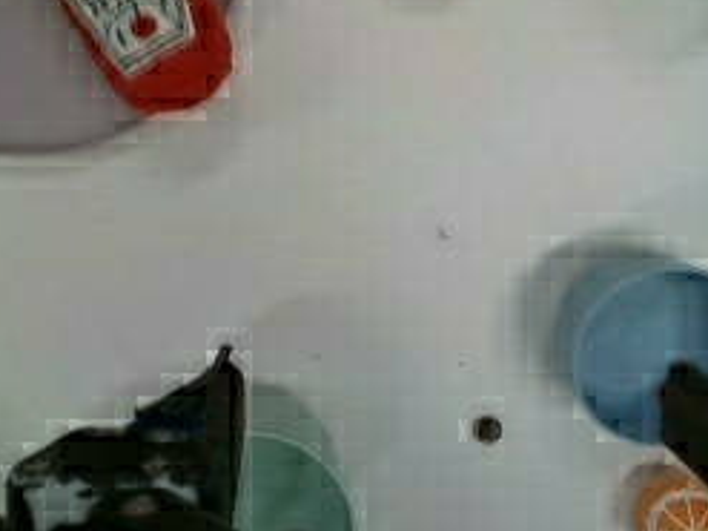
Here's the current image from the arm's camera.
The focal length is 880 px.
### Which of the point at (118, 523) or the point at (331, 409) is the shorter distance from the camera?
The point at (118, 523)

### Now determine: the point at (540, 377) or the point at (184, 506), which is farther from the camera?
The point at (540, 377)

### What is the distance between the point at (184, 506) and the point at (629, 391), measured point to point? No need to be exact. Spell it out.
Thirty-nine centimetres

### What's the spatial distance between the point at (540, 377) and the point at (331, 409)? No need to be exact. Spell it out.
Eleven centimetres

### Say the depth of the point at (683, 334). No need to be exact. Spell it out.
Forty-six centimetres

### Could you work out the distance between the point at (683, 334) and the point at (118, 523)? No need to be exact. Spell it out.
Forty-one centimetres

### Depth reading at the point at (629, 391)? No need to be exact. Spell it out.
Forty-six centimetres

